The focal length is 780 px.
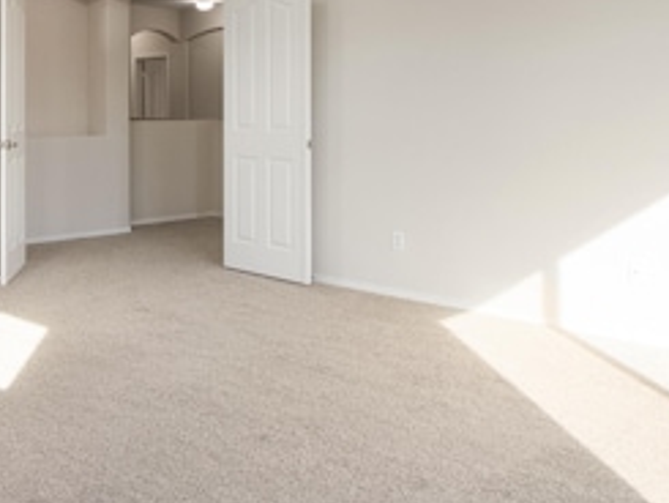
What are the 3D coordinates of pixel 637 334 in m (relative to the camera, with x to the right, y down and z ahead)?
(1.45, 0.38, 4.59)

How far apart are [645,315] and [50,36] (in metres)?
5.22

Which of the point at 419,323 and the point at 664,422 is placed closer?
the point at 664,422

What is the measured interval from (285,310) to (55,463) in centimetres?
232

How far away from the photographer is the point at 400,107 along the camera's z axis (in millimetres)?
5112

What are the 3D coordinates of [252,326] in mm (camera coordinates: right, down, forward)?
(-475, 400, 4367)

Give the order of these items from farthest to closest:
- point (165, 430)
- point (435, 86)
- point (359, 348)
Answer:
point (435, 86), point (359, 348), point (165, 430)

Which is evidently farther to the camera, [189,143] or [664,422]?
[189,143]

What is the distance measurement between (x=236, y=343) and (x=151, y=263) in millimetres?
2038

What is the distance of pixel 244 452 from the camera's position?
2.81 metres

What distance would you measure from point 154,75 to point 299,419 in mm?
6619

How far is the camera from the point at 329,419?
10.4 feet

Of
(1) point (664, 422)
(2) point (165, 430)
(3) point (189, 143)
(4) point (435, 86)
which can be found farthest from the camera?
(3) point (189, 143)

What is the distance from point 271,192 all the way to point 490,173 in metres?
1.46

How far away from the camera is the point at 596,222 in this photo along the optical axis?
15.1ft

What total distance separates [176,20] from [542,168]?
5.53 m

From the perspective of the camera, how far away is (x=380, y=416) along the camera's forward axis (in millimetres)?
3263

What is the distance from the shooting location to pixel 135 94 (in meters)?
8.63

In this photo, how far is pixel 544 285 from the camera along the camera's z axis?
4.82m

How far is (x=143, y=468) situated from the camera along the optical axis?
2.60m

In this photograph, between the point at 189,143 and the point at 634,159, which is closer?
the point at 634,159

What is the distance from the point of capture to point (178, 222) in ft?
26.0

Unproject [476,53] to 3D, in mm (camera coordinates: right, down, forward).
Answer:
(790, -1181, 4807)
